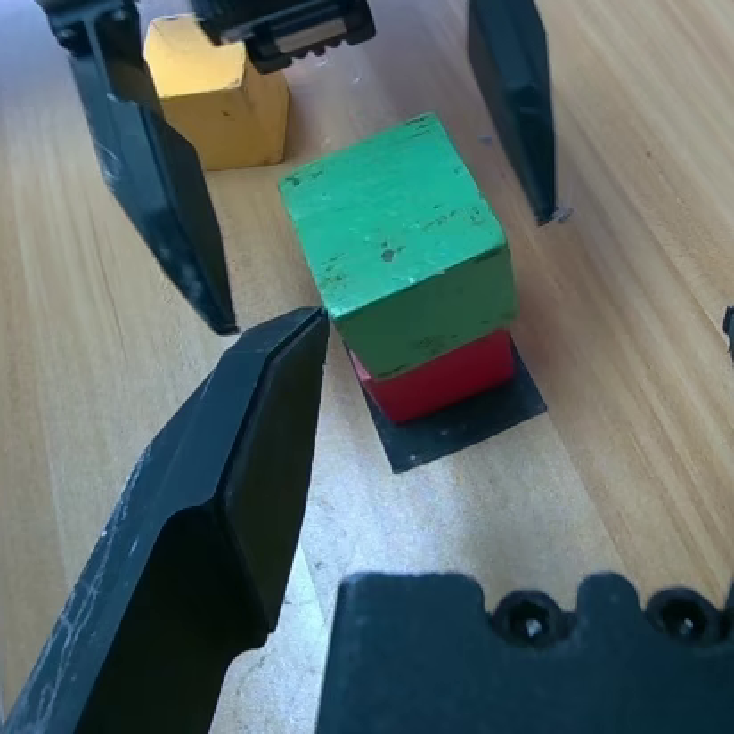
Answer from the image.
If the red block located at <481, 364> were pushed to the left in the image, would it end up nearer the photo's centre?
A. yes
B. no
A.
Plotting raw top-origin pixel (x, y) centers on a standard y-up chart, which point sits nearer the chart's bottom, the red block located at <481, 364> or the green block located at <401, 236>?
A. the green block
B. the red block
A.
